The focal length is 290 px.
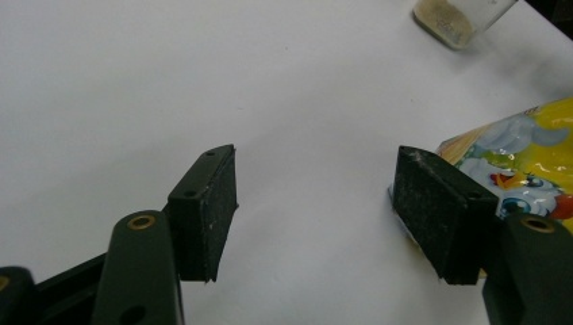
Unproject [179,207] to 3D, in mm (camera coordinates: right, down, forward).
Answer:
(-26, 11, 71)

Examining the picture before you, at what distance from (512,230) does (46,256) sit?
16.8 cm

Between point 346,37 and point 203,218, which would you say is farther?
point 346,37

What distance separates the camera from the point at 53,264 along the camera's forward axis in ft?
0.413

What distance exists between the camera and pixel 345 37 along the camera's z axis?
267 mm

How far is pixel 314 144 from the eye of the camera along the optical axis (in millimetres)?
201

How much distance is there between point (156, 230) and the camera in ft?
0.214

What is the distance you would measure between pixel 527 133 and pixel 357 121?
10.9 cm

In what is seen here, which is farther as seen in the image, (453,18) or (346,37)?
(453,18)

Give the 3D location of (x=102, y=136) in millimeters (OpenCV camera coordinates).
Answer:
(-100, -14, 159)

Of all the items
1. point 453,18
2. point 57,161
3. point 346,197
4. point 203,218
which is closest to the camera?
point 203,218

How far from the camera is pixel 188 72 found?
0.644 ft

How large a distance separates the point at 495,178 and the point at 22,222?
0.698ft

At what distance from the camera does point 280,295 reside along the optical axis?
0.486 ft

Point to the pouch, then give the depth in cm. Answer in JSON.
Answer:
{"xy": [525, 159], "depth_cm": 12.7}

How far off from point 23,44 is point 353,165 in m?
0.216

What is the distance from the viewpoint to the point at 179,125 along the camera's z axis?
0.577ft

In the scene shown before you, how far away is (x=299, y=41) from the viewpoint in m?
0.245
